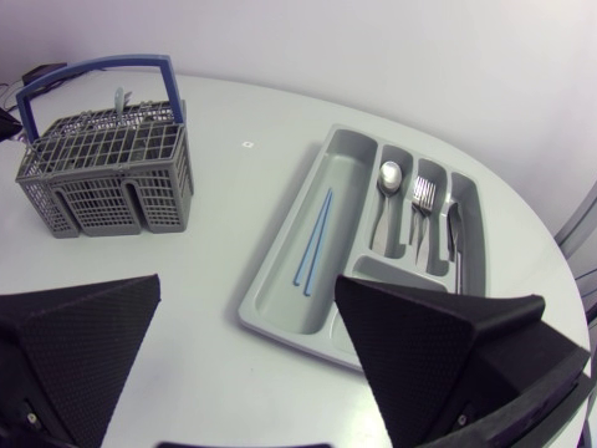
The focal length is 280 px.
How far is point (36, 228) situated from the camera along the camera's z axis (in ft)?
0.971

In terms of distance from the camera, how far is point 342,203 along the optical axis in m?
0.419

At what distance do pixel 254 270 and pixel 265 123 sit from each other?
33.2cm

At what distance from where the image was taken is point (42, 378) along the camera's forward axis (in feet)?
0.101

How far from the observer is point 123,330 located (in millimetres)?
66

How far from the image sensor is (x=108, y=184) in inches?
10.25

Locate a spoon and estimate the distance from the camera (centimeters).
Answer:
(389, 181), 44.2 centimeters

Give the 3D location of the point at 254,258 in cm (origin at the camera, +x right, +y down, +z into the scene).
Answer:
(-5.3, 4.2, 33.9)

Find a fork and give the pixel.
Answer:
(421, 197)

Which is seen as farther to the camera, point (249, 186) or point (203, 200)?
point (249, 186)

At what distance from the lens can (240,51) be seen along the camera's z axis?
23.97 inches

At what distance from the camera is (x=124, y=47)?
2.098ft

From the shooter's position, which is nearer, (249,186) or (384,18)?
(249,186)

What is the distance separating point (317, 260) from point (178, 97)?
0.250m

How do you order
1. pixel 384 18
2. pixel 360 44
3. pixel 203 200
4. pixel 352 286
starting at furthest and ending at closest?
pixel 360 44 → pixel 384 18 → pixel 203 200 → pixel 352 286

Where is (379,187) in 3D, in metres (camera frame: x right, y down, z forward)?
(0.134, -0.058, 0.446)

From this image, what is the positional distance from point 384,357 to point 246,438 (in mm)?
221

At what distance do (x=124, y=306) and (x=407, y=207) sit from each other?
1.309 feet

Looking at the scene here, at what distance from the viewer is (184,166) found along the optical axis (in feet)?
1.036
